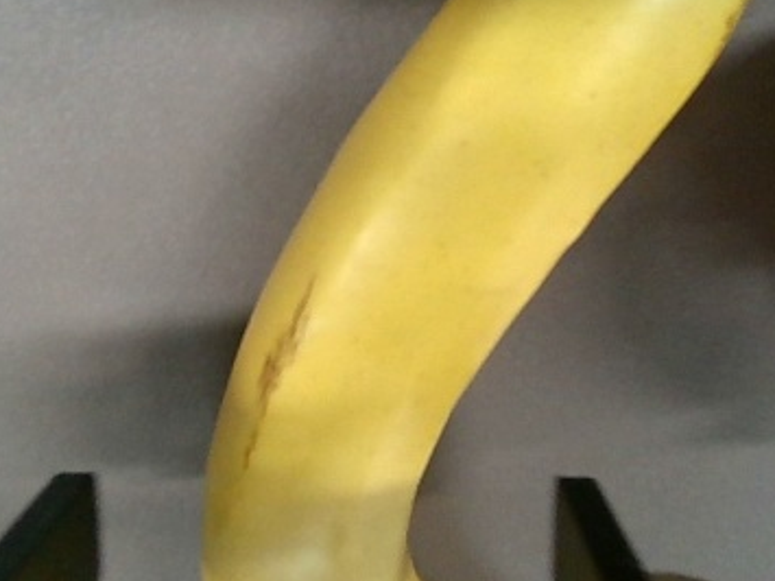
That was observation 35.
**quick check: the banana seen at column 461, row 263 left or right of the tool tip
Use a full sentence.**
In the photo, the banana seen at column 461, row 263 is found to the right of the gripper.

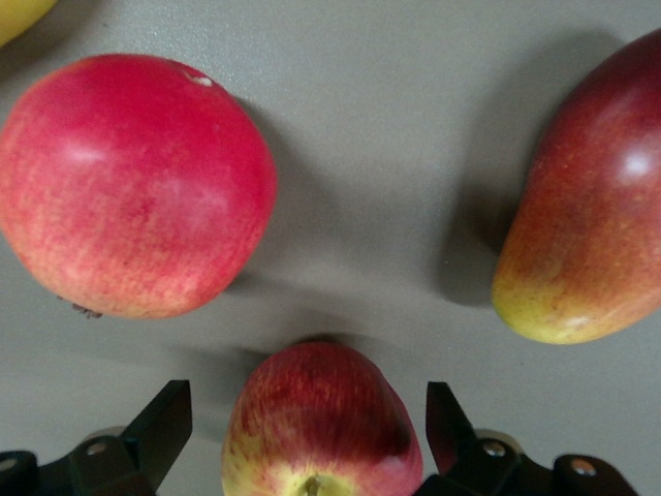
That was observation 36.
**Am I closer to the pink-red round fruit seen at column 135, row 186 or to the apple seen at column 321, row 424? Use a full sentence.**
Of the pink-red round fruit seen at column 135, row 186 and the apple seen at column 321, row 424, the one the claw is nearest to is the apple.

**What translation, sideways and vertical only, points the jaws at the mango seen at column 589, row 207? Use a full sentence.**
The sideways and vertical offset from the gripper's axis to the mango seen at column 589, row 207 is 92 mm to the right and 80 mm up.

